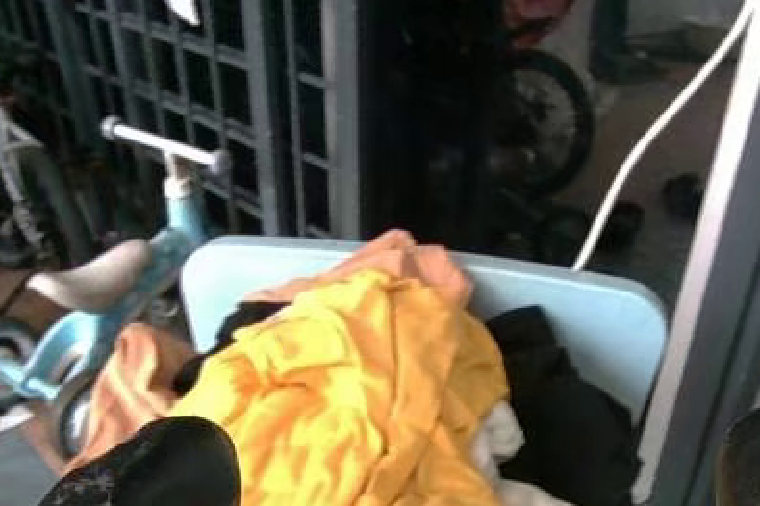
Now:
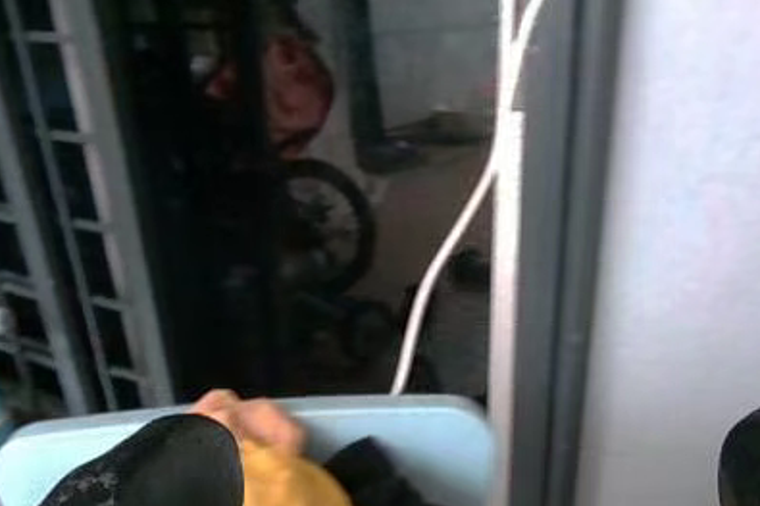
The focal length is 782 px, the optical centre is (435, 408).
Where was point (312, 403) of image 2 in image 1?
[489, 261]
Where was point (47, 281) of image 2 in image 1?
[266, 132]
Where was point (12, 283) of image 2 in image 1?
[236, 131]
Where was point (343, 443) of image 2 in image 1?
[509, 306]
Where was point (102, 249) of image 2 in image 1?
[322, 106]
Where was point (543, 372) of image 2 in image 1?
[738, 293]
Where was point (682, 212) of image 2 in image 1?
out of view
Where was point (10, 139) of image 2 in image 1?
out of view
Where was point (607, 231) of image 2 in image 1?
out of view
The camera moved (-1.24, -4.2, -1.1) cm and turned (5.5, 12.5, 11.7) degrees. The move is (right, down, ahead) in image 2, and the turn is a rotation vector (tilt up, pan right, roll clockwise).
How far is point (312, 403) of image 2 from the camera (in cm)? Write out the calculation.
Same point in image 1: (489, 261)
Lens distortion: small
With the camera's turn undone = (489, 261) rotated by (-5.5, -12.5, -11.7) degrees = (295, 346)
Shift in y = 346 - 403 = -57 px
Pixels from centre = 346 - 408 = -62 px
Depth = (focal length * move down - pixels from centre * move ahead) / shift = (782 * (-4.2) - (-62) * (-1.1)) / (-57) = (-3284.4 - 68.2) / (-57) = -3352.6 / (-57) = 58.8 cm
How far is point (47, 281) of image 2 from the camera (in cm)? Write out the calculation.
Same point in image 1: (266, 132)
Lens distortion: small
With the camera's turn undone = (266, 132) rotated by (-5.5, -12.5, -11.7) degrees = (34, 254)
Shift in y = 254 - 281 = -27 px
Pixels from centre = 254 - 408 = -154 px
Depth = (focal length * move down - pixels from centre * move ahead) / shift = (782 * (-4.2) - (-154) * (-1.1)) / (-27) = (-3284.4 - 169.4) / (-27) = -3453.8 / (-27) = 127.9 cm
